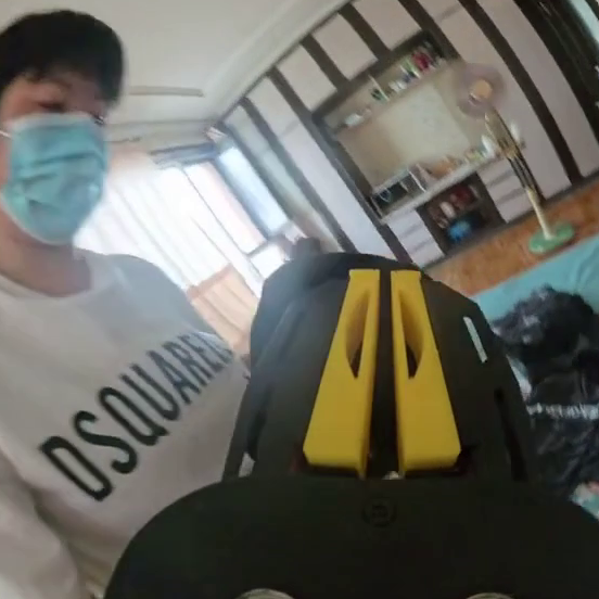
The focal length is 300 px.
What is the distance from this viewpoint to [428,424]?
0.062m

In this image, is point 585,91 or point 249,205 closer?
point 585,91

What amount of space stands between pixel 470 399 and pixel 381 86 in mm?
3633

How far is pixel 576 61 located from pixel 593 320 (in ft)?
9.463

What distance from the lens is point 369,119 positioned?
2981mm

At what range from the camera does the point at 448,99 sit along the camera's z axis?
247.7cm

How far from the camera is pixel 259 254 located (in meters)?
3.658

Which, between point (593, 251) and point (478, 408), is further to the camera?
point (593, 251)

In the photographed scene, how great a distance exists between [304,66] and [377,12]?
96.8 cm

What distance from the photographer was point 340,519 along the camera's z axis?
46 millimetres

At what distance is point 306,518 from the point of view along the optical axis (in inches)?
1.88

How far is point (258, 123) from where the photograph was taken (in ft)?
10.724

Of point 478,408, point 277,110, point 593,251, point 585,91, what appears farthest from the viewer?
point 277,110

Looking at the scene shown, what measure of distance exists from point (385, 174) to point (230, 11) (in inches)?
91.88

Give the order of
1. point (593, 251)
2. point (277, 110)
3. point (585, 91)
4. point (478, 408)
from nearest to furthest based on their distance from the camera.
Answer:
1. point (478, 408)
2. point (593, 251)
3. point (585, 91)
4. point (277, 110)

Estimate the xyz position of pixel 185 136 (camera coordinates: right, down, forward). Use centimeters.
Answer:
(-142.4, -182.7, 319.2)

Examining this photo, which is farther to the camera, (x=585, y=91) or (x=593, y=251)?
(x=585, y=91)

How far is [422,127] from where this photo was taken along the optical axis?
2780 millimetres

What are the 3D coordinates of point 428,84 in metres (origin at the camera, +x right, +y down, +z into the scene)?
(1.253, -2.287, 2.510)

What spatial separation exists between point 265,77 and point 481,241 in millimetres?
3071

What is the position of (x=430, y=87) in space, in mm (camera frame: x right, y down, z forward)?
(1279, -2252, 2517)

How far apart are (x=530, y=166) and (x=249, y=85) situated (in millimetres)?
3241

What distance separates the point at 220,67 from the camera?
2.539m
